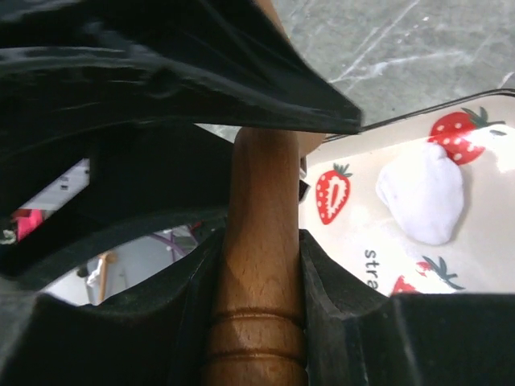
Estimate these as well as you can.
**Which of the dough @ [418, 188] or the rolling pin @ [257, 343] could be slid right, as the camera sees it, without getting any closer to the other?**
The dough

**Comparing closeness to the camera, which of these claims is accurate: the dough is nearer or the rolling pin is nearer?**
The rolling pin is nearer

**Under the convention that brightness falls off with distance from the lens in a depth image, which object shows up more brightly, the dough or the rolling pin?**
The rolling pin

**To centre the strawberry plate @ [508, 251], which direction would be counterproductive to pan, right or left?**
Left

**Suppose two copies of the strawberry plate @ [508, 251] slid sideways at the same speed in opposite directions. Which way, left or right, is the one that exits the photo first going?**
Right

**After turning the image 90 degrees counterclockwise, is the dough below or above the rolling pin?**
Above

